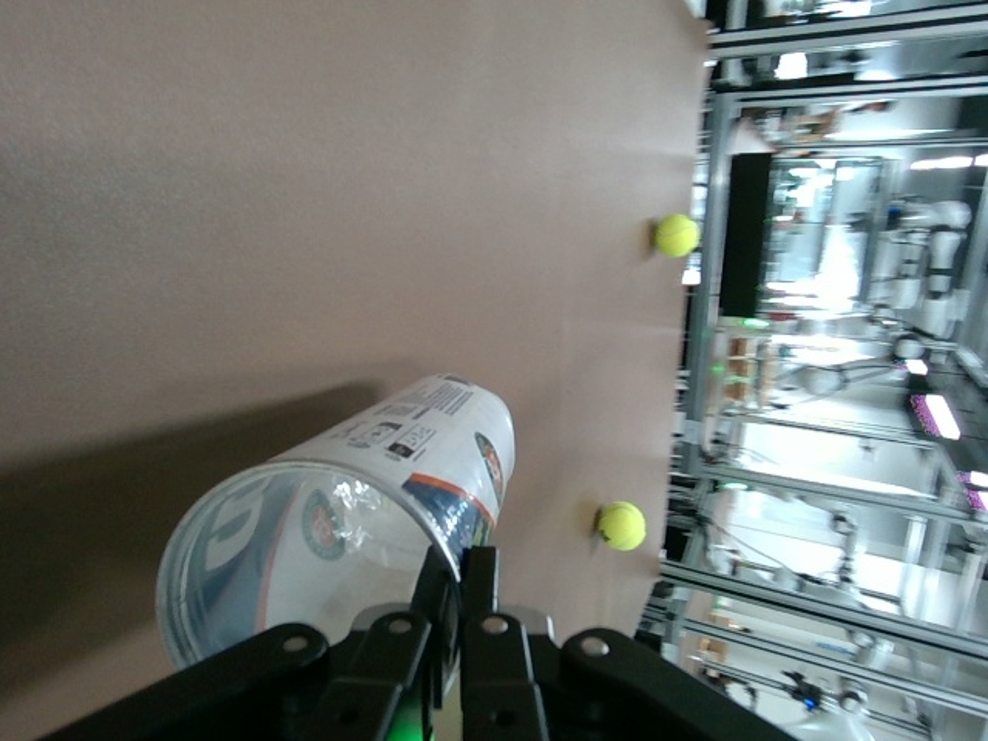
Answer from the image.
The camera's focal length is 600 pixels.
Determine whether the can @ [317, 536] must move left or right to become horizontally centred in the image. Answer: Right
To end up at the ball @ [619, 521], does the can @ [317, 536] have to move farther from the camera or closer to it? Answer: Farther
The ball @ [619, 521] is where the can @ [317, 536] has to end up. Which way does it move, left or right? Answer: Right
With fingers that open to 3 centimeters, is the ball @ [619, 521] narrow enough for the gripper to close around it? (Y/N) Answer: N
